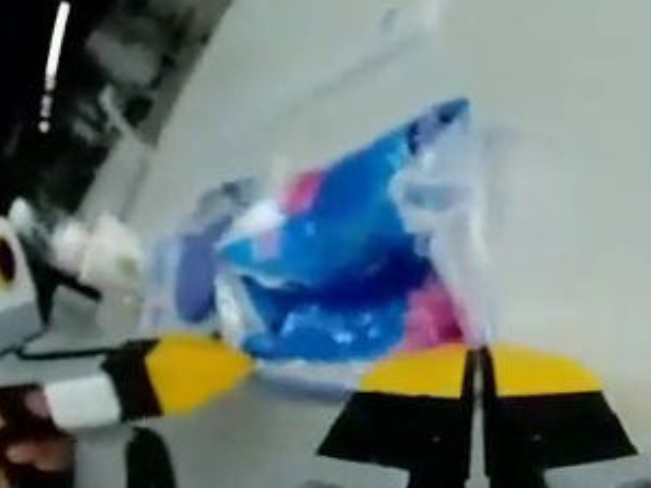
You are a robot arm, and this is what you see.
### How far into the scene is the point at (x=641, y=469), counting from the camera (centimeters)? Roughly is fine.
About 6 cm

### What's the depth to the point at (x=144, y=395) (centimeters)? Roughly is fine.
About 18 cm

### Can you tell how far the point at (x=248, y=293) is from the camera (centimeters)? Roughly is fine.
About 22 cm

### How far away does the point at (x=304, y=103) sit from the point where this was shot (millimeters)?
About 324 mm

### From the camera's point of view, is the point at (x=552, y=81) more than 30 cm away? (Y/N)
N

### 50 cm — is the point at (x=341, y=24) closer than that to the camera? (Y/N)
Y

